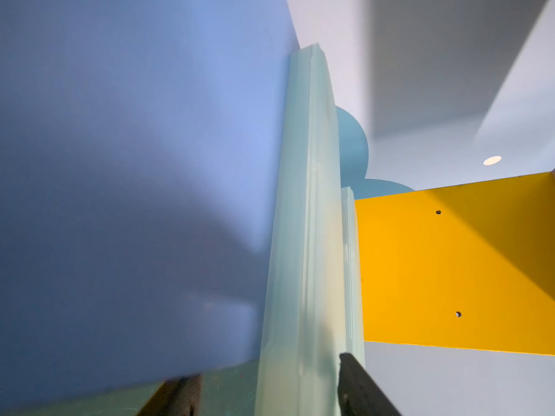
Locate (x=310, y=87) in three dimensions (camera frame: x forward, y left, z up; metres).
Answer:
(0.121, -0.016, 0.055)

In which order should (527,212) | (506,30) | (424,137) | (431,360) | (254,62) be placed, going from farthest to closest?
1. (431,360)
2. (424,137)
3. (527,212)
4. (506,30)
5. (254,62)

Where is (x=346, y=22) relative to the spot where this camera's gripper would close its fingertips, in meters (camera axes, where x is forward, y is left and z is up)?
(0.165, -0.073, 0.234)

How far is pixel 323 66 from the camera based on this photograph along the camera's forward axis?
14.3 centimetres

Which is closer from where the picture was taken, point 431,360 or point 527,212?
point 527,212

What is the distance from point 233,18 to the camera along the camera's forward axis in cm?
8.1

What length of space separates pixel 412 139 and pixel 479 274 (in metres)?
0.219

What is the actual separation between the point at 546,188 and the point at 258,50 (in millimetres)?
396

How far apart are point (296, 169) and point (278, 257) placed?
1.42 inches

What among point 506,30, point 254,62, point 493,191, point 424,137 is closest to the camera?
point 254,62

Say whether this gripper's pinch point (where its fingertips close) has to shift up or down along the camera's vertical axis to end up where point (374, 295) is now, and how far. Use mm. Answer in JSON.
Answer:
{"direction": "down", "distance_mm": 59}

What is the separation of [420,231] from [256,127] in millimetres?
326

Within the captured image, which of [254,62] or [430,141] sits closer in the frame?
[254,62]

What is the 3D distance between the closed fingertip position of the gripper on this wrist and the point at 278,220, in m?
0.053

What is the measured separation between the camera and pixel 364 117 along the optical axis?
0.371 metres

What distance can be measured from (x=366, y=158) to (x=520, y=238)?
242 mm

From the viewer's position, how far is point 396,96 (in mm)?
336

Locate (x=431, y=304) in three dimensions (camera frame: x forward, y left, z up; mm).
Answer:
(296, -197, -117)

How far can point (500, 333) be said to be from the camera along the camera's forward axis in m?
0.262

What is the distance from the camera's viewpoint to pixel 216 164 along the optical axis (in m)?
0.064

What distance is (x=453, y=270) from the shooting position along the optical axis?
0.301 metres

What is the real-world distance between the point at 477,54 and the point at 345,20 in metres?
0.159

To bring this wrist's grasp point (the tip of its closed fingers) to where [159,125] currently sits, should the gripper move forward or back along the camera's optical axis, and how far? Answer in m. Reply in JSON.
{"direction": "back", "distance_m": 0.041}

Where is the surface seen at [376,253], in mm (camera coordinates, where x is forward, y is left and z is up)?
(342, -145, -65)

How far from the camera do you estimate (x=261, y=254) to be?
8.1 cm

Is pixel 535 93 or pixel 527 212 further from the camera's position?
pixel 535 93

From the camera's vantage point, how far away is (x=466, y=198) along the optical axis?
1.075ft
